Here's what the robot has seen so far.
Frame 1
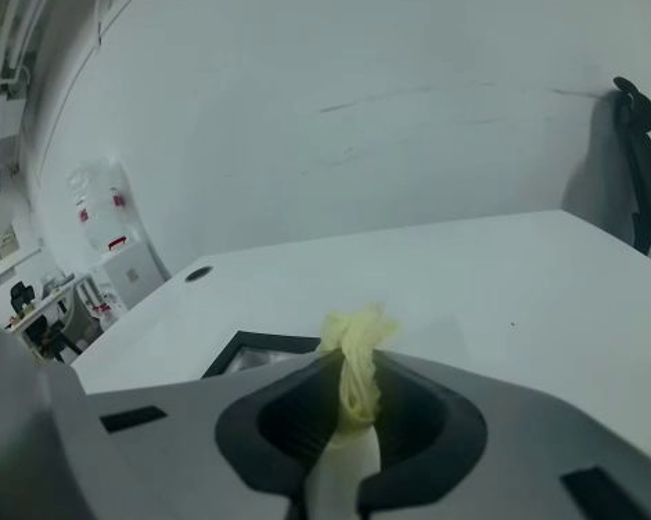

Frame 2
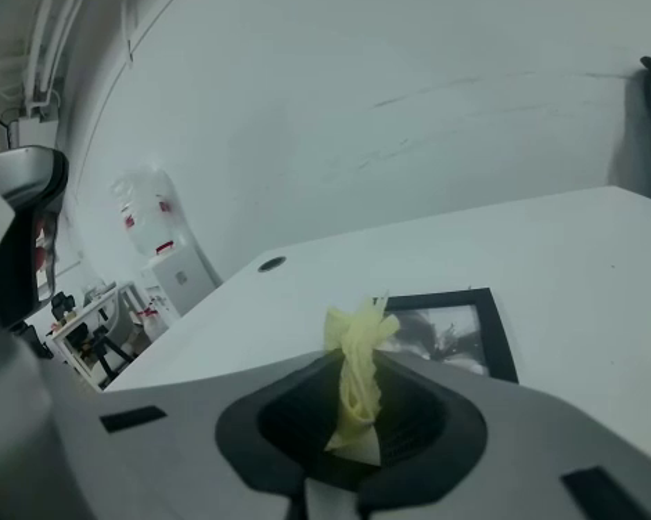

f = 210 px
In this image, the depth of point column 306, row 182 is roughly 74 centimetres.
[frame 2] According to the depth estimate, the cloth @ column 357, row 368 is 10 centimetres from the camera.
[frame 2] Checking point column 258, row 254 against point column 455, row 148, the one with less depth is point column 455, row 148.
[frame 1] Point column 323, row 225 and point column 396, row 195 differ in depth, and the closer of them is point column 396, row 195.
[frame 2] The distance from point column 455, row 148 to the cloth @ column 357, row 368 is 66 centimetres.
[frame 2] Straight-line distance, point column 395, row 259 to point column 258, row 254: 83 centimetres.
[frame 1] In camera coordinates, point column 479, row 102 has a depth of 39 centimetres.
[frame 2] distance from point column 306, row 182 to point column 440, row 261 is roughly 62 centimetres
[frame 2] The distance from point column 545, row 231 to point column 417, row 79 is 56 centimetres.
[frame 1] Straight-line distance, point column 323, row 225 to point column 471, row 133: 55 centimetres.
